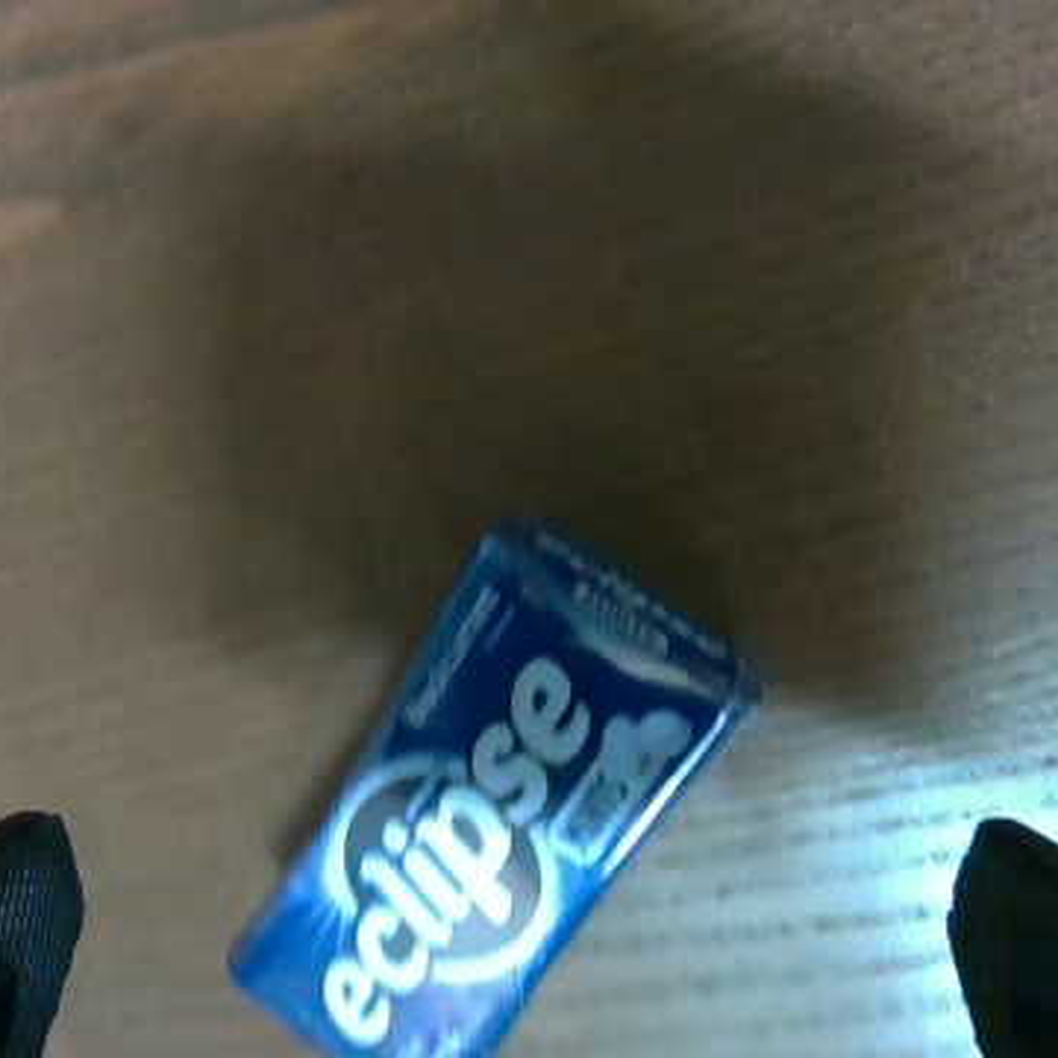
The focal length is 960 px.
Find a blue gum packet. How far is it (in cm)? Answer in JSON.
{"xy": [574, 700], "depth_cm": 11.2}
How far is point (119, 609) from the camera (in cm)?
15.3
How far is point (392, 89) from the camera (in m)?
0.131
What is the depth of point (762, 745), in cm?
13.1
